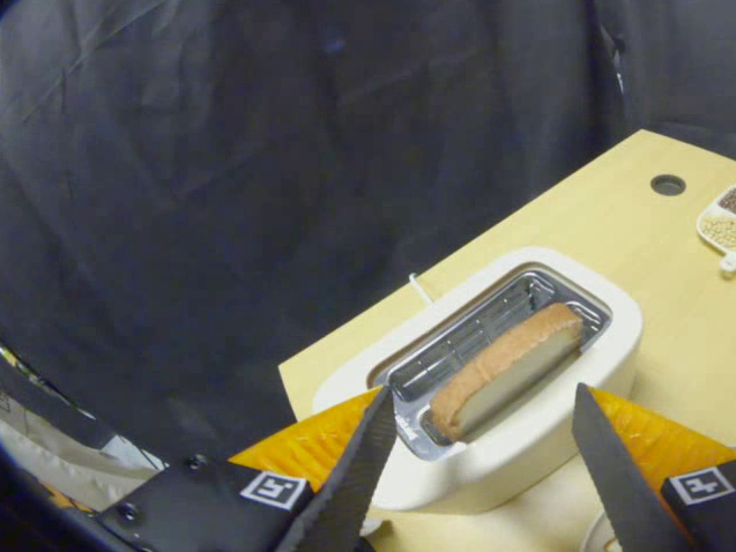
1. Estimate the camera's range to the spot at pixel (465, 177). Answer in a sentence.
It's 0.744m away.
2. What's the depth of the spot at pixel (273, 463) in this frame? Tell me briefly.
0.096m.
3. Which one's nearer, the spot at pixel (525, 288) or the spot at pixel (469, 218)? Answer in a sentence.
The nearer one is the spot at pixel (525, 288).
4. Please give distance of the spot at pixel (273, 463) from the spot at pixel (663, 132). Tell me briefly.
~0.883m
